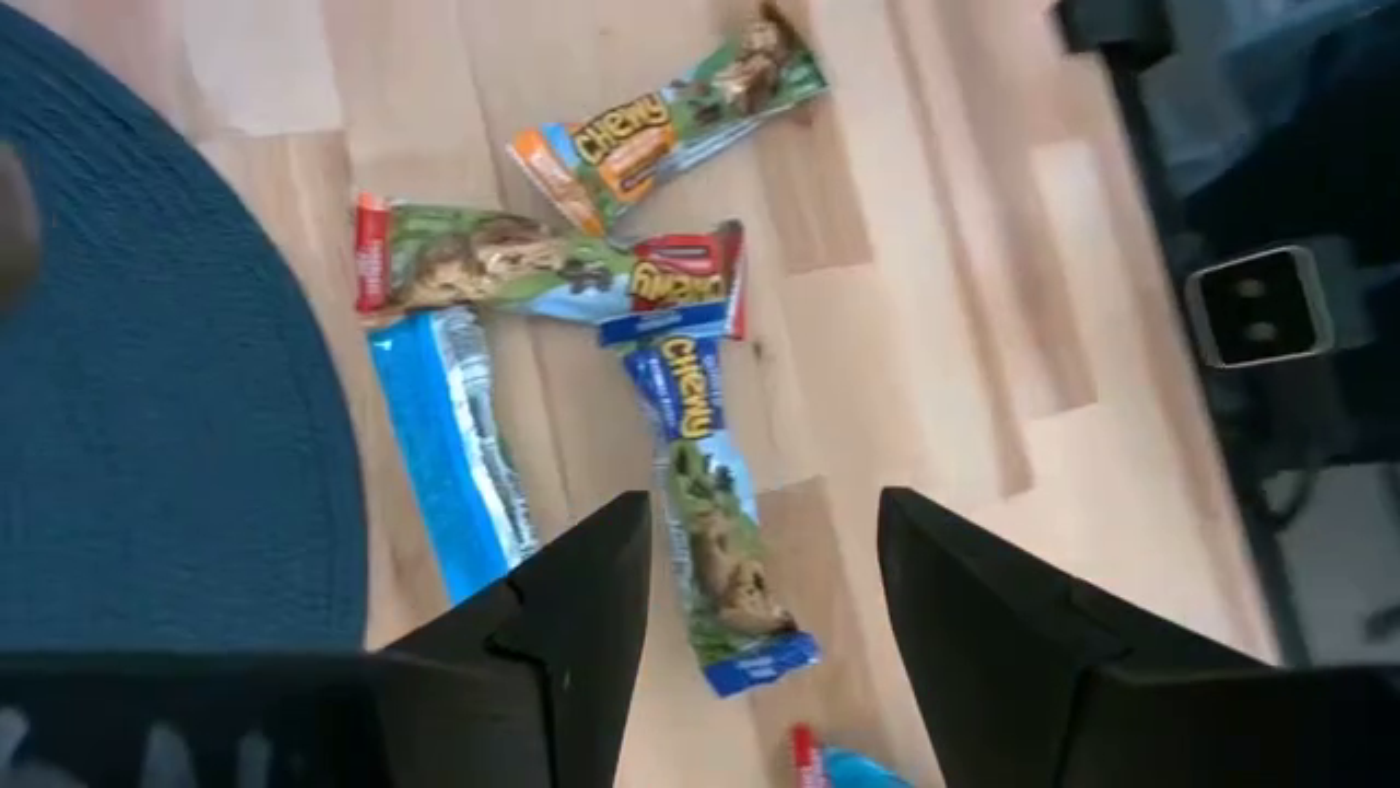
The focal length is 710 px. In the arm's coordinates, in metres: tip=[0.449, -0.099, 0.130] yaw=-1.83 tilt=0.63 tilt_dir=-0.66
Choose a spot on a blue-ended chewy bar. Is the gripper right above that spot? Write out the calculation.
Blue-ended chewy bar: pixel (720, 526)
Spot straight below the gripper: (630, 545)
Offset right in the image ≈ 0.025 m
Offset up in the image ≈ 0.006 m
Image right, in the arm's axes = (cos(yaw), sin(yaw)) = (cos(-1.83), sin(-1.83)) = (-0.256, -0.967)
Image up, in the arm's axes = (-sin(yaw), cos(yaw)) = (0.967, -0.256)
Move = offset right · image right + offset up · image up = 0.025 · (-0.256, -0.967) + 0.006 · (0.967, -0.256) = (-0.001, -0.026) m
New position = tip + move = (0.449, -0.099) + (-0.001, -0.026) = (0.448, -0.125) m
Length of the move = √((-0.001)² + (-0.026)²) = 0.026 m
Lined up (within 0.02 m)? 0.026 ≥ 0.02, so no
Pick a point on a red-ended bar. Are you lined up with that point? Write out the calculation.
Red-ended bar: pixel (493, 252)
Spot straight below the gripper: (630, 545)
Offset right in the image ≈ -0.048 m
Offset up in the image ≈ 0.086 m
Image right, in the arm's axes = (cos(yaw), sin(yaw)) = (cos(-1.83), sin(-1.83)) = (-0.256, -0.967)
Image up, in the arm's axes = (-sin(yaw), cos(yaw)) = (0.967, -0.256)
Move = offset right · image right + offset up · image up = -0.048 · (-0.256, -0.967) + 0.086 · (0.967, -0.256) = (0.095, 0.024) m
New position = tip + move = (0.449, -0.099) + (0.095, 0.024) = (0.544, -0.075) m
Length of the move = √(0.095² + 0.024²) = 0.098 m
Lined up (within 0.02 m)? 0.098 ≥ 0.02, so no
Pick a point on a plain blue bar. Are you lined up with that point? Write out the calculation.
Plain blue bar: pixel (456, 447)
Spot straight below the gripper: (630, 545)
Offset right in the image ≈ -0.055 m
Offset up in the image ≈ 0.027 m
Image right, in the arm's axes = (cos(yaw), sin(yaw)) = (cos(-1.83), sin(-1.83)) = (-0.256, -0.967)
Image up, in the arm's axes = (-sin(yaw), cos(yaw)) = (0.967, -0.256)
Move = offset right · image right + offset up · image up = -0.055 · (-0.256, -0.967) + 0.027 · (0.967, -0.256) = (0.040, 0.046) m
New position = tip + move = (0.449, -0.099) + (0.040, 0.046) = (0.489, -0.053) m
Length of the move = √(0.040² + 0.046²) = 0.061 m
Lined up (within 0.02 m)? 0.061 ≥ 0.02, so no
